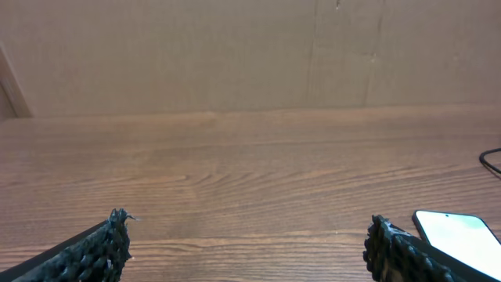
Operator: Question for the scene: gripper goes 20 cm ahead in its facing direction — is the phone still beyond it? Answer yes or no.
Robot: no
Operator: left/right + up/down from the gripper axis to the phone
Roughly is fine.
Robot: right by 24 cm / down by 15 cm
